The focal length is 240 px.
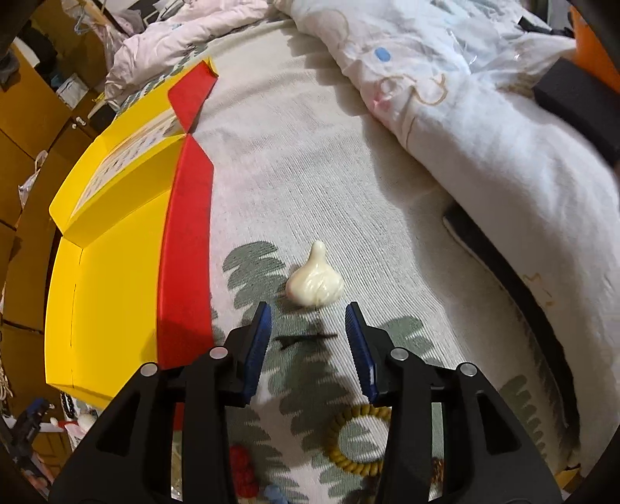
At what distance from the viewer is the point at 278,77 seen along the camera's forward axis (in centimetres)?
27.5

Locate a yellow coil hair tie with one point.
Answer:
(359, 438)

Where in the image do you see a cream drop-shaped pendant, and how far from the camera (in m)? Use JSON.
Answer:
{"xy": [316, 281], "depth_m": 0.136}

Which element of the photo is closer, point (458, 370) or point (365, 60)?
point (458, 370)

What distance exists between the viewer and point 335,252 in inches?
6.92

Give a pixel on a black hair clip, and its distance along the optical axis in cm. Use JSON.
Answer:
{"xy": [306, 338], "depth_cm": 15.2}

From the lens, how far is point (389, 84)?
0.564ft

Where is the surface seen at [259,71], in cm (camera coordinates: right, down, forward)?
(-7.9, -29.9, 31.6)

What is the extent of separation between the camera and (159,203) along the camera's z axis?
25.2 centimetres

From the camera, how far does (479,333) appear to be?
5.22 inches

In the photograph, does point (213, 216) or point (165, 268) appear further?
point (213, 216)

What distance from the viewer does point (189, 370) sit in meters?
0.065

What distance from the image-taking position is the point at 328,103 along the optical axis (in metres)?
0.237

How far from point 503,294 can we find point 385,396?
15.3cm

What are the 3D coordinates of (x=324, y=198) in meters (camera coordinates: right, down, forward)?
(0.015, -0.042, 0.196)

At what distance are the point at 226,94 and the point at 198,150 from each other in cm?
14.5

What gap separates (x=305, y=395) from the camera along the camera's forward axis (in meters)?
0.137

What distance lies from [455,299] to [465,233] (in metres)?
0.055

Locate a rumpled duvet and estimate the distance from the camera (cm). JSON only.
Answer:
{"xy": [484, 128], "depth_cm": 11.0}

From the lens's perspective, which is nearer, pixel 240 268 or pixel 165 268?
pixel 165 268

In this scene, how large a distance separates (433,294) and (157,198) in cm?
31.4
